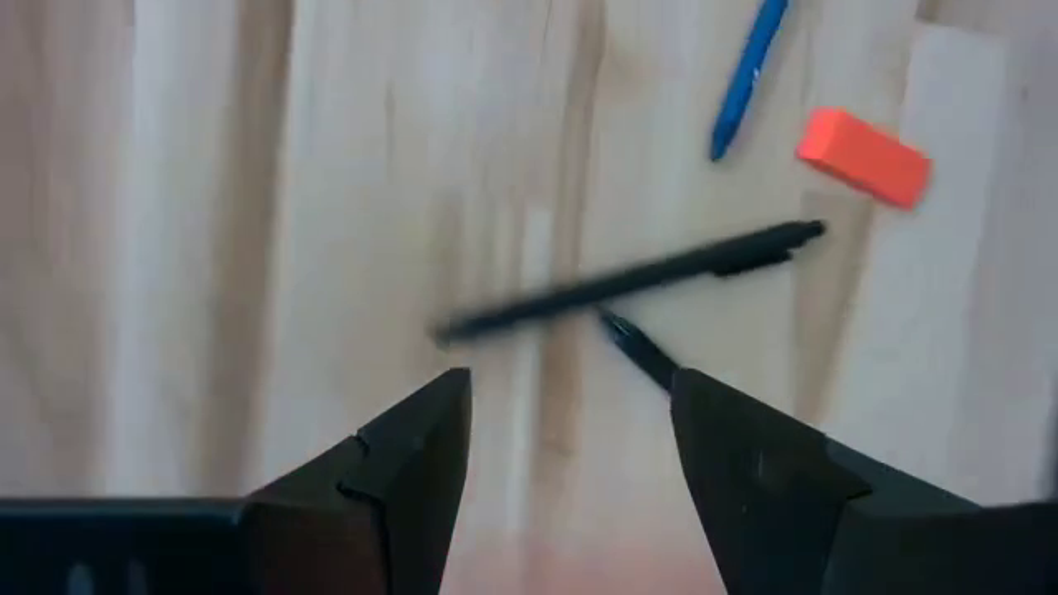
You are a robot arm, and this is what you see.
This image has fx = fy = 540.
1. With the camera at the origin and axes x right, y down, z forward, what are the coordinates of the orange eraser in inches?
[4.5, -2.2, 7.7]
